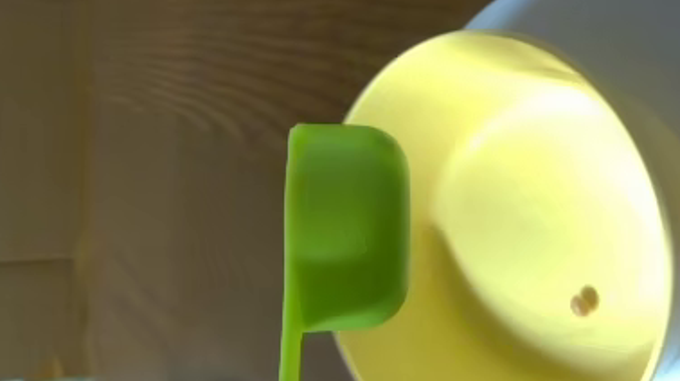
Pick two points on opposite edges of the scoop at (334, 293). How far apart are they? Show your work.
Real size ≈ 2.2 cm
Opposite edges: (285, 291), (405, 296)
Apparent size = √((405 − 285)² + (296 − 291)²) = 120 px
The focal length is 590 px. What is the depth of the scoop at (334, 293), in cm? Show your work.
Depth = focal length × real size / apparent size = 590 × 2.2 / 120 = 10.8 cm
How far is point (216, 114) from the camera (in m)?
0.46
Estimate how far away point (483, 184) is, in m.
0.19
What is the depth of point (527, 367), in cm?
18.3
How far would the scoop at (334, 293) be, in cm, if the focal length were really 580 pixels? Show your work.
Depth = focal length × real size / apparent size = 580 × 2.2 / 120 = 10.6 cm
